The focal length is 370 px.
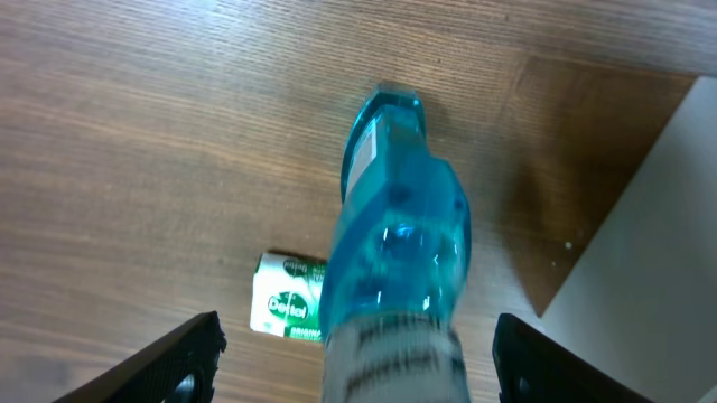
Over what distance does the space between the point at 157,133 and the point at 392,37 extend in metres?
0.148

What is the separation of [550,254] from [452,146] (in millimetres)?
107

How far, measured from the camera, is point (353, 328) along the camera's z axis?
8.2 cm

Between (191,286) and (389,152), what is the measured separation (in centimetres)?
22.9

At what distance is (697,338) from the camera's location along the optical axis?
160 mm

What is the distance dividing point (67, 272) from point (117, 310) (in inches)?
1.85

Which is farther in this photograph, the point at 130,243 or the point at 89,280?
the point at 89,280

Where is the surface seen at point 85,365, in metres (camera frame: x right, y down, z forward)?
(-0.254, 0.152, 0.334)

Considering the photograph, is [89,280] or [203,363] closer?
[203,363]

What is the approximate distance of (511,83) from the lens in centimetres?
19.2

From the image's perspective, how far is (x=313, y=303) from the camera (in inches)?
9.31

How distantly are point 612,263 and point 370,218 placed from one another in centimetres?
19.9

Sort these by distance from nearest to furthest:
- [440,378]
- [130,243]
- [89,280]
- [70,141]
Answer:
1. [440,378]
2. [70,141]
3. [130,243]
4. [89,280]

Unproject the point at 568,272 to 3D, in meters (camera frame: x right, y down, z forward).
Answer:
(0.146, 0.049, 0.251)

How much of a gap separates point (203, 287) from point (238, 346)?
0.068 metres

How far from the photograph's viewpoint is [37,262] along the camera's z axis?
0.273m

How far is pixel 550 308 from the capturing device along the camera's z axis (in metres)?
0.266

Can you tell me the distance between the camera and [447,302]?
8.7 cm

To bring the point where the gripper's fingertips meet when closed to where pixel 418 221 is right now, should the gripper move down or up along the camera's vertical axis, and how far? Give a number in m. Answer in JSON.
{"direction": "up", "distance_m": 0.029}

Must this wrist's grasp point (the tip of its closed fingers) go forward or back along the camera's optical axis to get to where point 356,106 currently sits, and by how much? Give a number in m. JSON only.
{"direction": "forward", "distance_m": 0.108}

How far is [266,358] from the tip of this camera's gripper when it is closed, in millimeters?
255

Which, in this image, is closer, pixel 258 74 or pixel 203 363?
pixel 203 363

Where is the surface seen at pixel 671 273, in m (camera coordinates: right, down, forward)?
(0.155, 0.035, 0.178)

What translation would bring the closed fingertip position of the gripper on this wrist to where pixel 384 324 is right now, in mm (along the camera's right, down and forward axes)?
(7, -7, -17)

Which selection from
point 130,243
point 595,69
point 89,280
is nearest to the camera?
point 595,69

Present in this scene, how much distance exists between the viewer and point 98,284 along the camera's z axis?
11.09 inches

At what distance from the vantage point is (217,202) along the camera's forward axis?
9.38 inches
